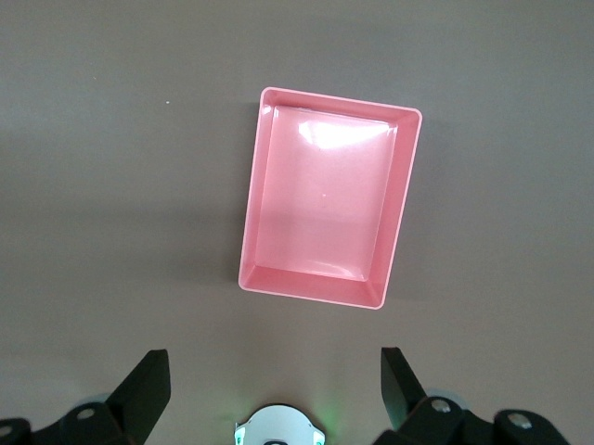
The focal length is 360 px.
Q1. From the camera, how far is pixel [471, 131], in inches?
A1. 24.5

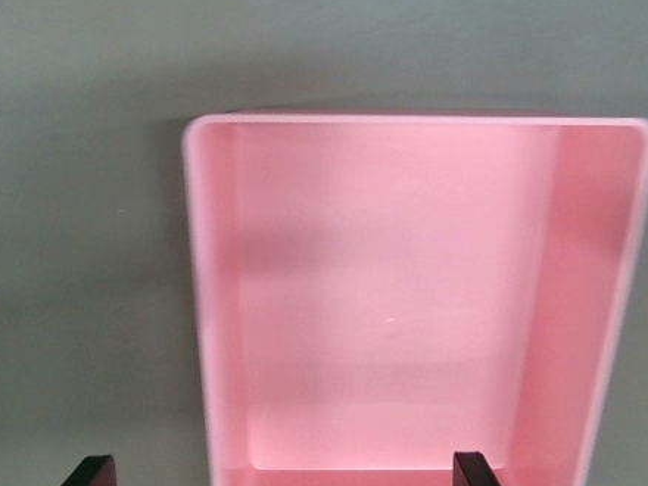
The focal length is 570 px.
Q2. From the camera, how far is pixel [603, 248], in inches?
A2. 13.3

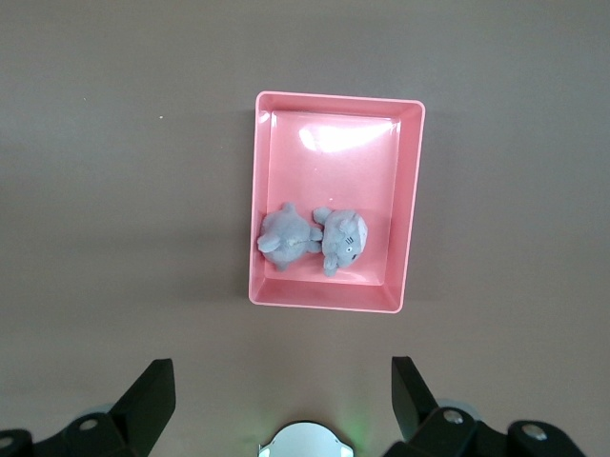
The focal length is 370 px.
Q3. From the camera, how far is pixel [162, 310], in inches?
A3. 27.3

